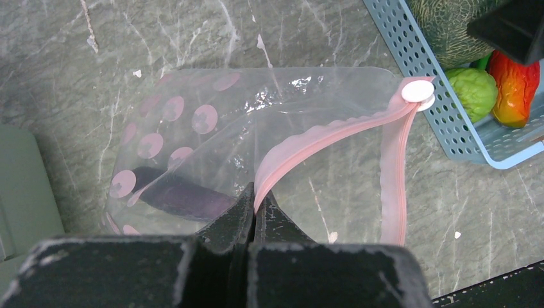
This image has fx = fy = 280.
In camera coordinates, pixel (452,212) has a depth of 0.39m.
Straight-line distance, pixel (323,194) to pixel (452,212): 0.19m.
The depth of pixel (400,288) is 0.03m.
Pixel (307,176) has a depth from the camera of 0.39m.
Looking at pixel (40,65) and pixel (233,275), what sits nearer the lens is pixel (233,275).
